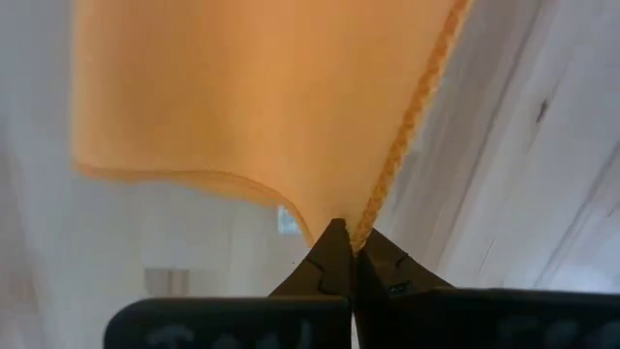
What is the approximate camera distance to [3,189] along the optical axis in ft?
0.441

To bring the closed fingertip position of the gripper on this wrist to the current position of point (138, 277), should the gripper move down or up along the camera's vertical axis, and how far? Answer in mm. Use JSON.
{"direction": "down", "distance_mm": 34}

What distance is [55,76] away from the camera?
119mm

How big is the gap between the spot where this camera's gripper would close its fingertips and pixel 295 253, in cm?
6.5

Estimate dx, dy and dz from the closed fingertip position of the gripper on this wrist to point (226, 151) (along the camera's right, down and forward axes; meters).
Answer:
(-0.046, -0.029, 0.020)

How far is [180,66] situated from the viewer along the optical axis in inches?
4.49

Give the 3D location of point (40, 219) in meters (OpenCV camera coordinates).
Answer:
(-0.124, 0.020, 0.142)

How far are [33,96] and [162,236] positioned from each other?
0.077 metres

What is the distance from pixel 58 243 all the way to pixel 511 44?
0.747 feet

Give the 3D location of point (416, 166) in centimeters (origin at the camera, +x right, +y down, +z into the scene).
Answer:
(5.1, -0.5, 15.5)

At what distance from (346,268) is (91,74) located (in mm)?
111

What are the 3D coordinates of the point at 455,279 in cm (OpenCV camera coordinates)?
(8.8, 6.3, 19.1)

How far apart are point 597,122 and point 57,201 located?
0.263m

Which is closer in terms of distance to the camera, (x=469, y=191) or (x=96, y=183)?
(x=96, y=183)

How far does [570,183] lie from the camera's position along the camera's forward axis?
0.172 metres

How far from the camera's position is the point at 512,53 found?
0.138 metres

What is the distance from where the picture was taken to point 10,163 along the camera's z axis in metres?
0.130

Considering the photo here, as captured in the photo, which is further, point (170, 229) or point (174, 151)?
point (170, 229)

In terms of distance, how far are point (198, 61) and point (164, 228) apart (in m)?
0.082

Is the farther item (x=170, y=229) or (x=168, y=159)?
(x=170, y=229)

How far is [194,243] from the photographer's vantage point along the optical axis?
15.7cm

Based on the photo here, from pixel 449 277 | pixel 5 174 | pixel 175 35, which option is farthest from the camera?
pixel 449 277

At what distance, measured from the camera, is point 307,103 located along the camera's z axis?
12.6cm

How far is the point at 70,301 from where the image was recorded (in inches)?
6.37

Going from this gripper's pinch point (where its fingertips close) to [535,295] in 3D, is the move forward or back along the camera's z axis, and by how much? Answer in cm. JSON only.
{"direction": "back", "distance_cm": 7.3}

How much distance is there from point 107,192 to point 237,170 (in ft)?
0.204

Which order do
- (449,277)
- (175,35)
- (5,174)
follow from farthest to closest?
(449,277) → (5,174) → (175,35)
